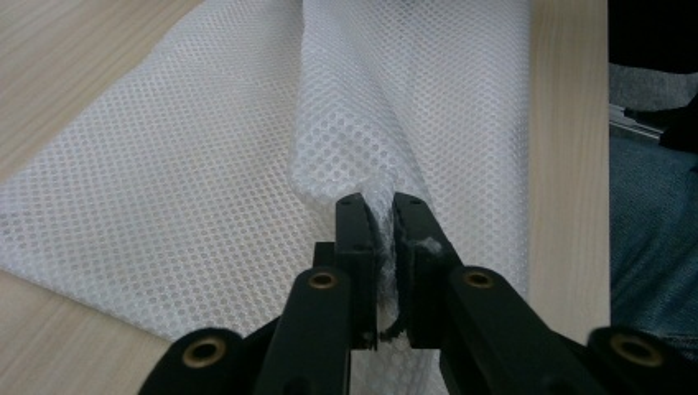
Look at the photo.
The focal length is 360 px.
<question>The spot at (30, 277) — depth?
a. 3.9 in
b. 5.9 in
c. 2.6 in</question>
<answer>b</answer>
<question>Estimate how far the spot at (209, 37) lies from the spot at (535, 170) in the physical scene.
a. 8.8 in
b. 15.3 in</question>
<answer>a</answer>
<question>Could you check which is nearer to the camera, the spot at (670, 175) or the spot at (535, 170)?
a. the spot at (535, 170)
b. the spot at (670, 175)</question>
<answer>a</answer>
<question>Quick one: depth of the spot at (209, 37)?
a. 9.4 in
b. 16.6 in</question>
<answer>a</answer>
<question>Now find how far the spot at (688, 232) is from the spot at (670, 175).
a. 3.2 in
b. 1.6 in</question>
<answer>b</answer>
